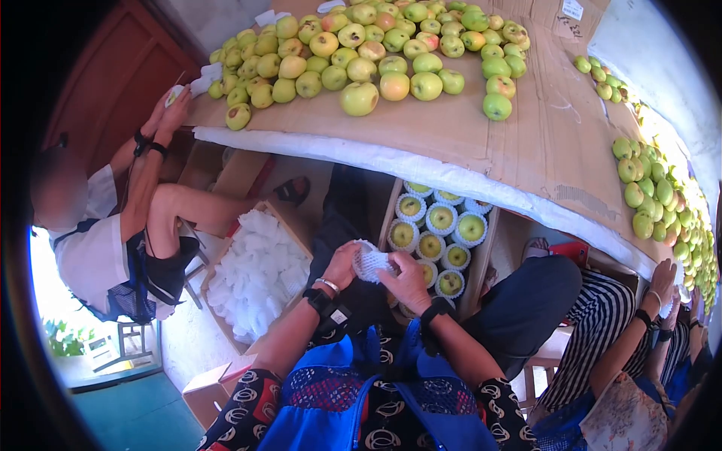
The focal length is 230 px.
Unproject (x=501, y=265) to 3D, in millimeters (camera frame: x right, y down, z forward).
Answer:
(422, 114, 742)

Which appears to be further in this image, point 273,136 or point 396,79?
point 273,136

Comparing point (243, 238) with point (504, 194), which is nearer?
point (504, 194)

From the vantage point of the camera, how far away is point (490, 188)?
1.235 feet

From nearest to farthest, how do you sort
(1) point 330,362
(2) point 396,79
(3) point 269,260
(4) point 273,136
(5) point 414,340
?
(1) point 330,362 < (5) point 414,340 < (2) point 396,79 < (4) point 273,136 < (3) point 269,260

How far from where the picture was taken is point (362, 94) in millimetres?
361

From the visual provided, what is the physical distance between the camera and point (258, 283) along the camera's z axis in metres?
0.53

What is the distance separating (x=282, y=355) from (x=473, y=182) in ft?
1.43

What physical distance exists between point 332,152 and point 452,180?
22.9 centimetres

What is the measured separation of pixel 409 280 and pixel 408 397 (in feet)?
0.81

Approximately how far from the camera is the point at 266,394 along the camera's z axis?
0.716ft

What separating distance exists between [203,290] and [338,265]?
53.0 cm

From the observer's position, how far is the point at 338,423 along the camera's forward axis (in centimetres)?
16.3

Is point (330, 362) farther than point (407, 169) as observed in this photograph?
No

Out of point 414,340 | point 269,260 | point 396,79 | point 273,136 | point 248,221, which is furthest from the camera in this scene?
point 269,260

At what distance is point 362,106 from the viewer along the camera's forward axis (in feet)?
1.23

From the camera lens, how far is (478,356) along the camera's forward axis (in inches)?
12.35

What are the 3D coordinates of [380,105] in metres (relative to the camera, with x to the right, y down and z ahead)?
(-0.005, -0.253, 0.408)

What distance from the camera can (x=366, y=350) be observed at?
0.33 m

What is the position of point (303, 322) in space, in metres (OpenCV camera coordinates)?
(-0.135, 0.152, 0.356)

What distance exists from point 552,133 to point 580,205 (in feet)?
0.57

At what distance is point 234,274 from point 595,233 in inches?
35.81

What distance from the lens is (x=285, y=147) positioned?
0.43 meters
